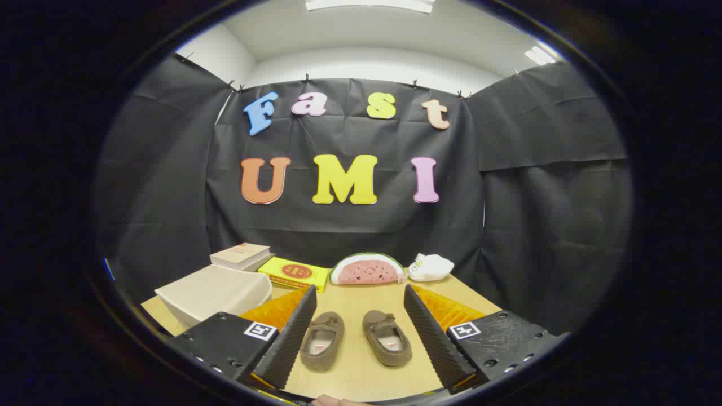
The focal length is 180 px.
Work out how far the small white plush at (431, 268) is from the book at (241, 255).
79.5 centimeters.
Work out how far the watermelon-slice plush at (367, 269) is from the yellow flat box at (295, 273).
28.3 centimeters.
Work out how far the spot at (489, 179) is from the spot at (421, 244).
67.2 centimeters.
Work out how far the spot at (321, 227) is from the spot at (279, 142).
68.9 centimeters.
